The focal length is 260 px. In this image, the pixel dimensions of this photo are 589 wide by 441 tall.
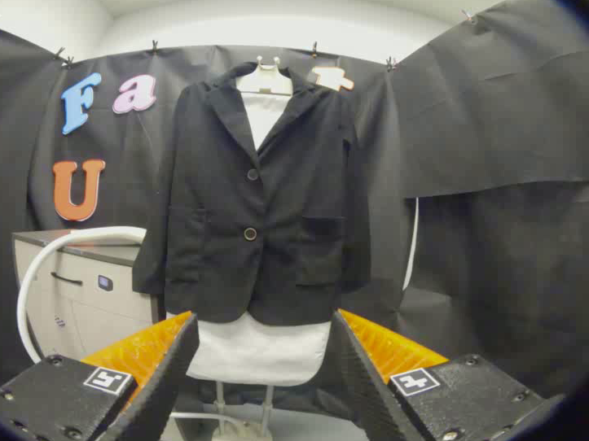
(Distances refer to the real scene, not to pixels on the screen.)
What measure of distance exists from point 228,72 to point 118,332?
799 millimetres

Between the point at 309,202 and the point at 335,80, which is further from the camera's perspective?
the point at 335,80

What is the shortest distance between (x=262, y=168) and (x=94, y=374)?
0.491 m

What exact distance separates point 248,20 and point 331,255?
147.1 cm

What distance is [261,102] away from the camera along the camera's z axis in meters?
0.539

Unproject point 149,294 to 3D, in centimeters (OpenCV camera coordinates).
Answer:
(-29.5, 17.9, 46.3)

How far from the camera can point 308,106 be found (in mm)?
528

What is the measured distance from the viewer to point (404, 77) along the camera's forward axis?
3.054ft

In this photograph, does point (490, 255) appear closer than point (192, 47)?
Yes

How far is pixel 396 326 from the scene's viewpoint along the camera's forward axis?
98.0 centimetres

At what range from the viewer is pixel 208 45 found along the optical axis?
3.044 feet

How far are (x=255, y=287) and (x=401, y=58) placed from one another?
1439 mm

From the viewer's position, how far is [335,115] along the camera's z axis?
55.4 centimetres

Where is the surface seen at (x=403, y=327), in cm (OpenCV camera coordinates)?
(46.5, 51.1, 94.0)

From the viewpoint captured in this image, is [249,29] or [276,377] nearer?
[276,377]

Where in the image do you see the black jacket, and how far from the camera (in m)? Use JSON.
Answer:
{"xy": [257, 197], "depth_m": 0.497}

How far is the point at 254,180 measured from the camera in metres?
0.502

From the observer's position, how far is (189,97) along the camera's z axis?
0.532 metres
